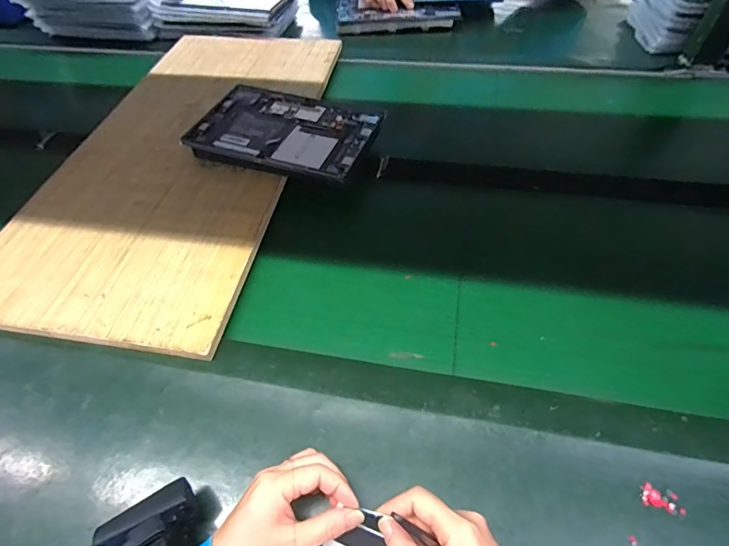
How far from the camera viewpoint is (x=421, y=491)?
0.29 metres

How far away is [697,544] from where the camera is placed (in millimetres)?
326

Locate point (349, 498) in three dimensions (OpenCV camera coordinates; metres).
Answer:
(-0.012, 0.169, 0.301)

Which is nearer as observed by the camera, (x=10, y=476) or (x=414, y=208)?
(x=10, y=476)

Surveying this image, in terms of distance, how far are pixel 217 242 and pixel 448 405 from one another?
0.33 m

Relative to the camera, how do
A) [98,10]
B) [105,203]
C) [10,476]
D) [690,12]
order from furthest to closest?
1. [98,10]
2. [690,12]
3. [105,203]
4. [10,476]

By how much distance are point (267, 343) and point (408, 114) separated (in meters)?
0.62

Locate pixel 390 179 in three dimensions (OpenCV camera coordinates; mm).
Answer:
(38, -137, 628)

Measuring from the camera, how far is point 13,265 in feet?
1.62

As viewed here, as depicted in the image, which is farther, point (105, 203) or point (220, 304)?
point (105, 203)

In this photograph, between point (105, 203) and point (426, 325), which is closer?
point (426, 325)

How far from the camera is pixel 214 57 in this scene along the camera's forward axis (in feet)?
2.66

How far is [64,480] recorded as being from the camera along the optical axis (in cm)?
36.3

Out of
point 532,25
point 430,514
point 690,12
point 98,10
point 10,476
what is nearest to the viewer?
point 430,514

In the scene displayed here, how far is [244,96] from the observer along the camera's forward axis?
2.187 ft

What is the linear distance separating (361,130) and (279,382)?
1.254 feet

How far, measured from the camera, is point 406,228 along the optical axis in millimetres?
654

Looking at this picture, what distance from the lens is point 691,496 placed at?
1.131 ft

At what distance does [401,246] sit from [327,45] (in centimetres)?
45.1

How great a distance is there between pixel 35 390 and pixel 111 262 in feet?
0.53

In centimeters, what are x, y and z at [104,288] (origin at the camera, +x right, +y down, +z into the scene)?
(-30.2, 1.9, 46.8)

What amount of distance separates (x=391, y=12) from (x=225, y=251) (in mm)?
700

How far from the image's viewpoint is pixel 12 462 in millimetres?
373
